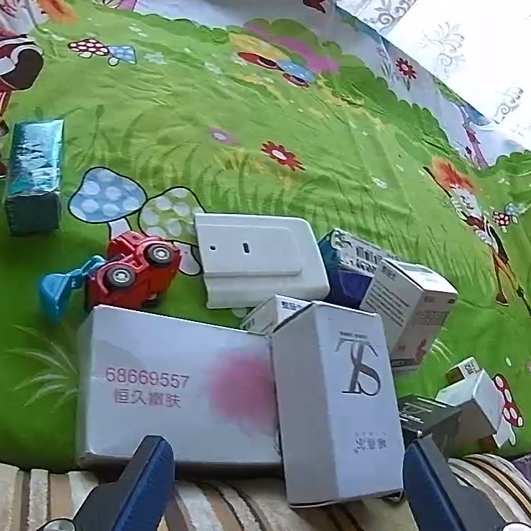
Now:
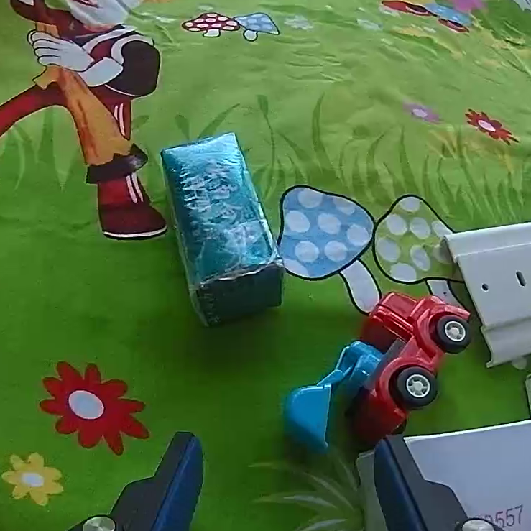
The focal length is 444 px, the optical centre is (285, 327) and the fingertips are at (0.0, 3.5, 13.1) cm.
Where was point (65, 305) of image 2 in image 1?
out of view
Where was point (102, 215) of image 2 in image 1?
out of view
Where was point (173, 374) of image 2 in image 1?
out of view
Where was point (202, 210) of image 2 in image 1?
[24, 158]
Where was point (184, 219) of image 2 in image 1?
[12, 163]
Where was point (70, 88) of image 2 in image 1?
out of view
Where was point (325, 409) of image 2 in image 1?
[60, 288]
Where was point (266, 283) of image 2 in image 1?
[49, 208]
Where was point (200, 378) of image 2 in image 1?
out of view
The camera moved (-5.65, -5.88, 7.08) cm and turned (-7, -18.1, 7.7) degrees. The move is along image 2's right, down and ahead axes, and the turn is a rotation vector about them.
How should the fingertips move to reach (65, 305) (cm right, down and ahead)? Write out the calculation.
In image 1: out of view, so can't triangulate
Estimated depth ≈ 14.0 cm
Right of the camera ≈ -7.6 cm
Down from the camera ≈ -0.8 cm
Offset = (right, down, depth) - fingertips = (-7.6, -0.8, 14.0) - (0.0, 3.5, 13.1) = (-7.6, -4.3, 0.9) cm
Between the fingers? no
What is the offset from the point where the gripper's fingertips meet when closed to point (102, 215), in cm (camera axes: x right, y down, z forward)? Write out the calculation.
In image 1: out of view, so can't triangulate
Estimated depth ≈ 16.8 cm
Right of the camera ≈ -7.6 cm
Down from the camera ≈ -4.6 cm
Offset = (right, down, depth) - fingertips = (-7.6, -4.6, 16.8) - (0.0, 3.5, 13.1) = (-7.6, -8.1, 3.7) cm
Between the fingers? no
